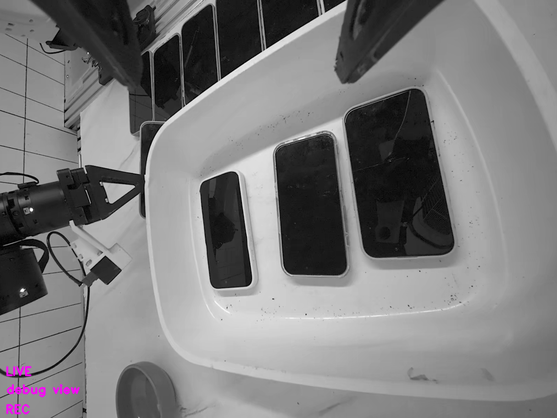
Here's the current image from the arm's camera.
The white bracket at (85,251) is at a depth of 10.4 inches.
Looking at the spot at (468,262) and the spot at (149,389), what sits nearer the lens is the spot at (468,262).
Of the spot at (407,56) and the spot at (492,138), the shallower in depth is the spot at (492,138).
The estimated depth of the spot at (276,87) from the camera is 10.6 inches.
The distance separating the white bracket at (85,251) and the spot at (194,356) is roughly 7.1 inches.
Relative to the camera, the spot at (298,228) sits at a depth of 10.9 inches.
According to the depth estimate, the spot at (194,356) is 9.4 inches from the camera.
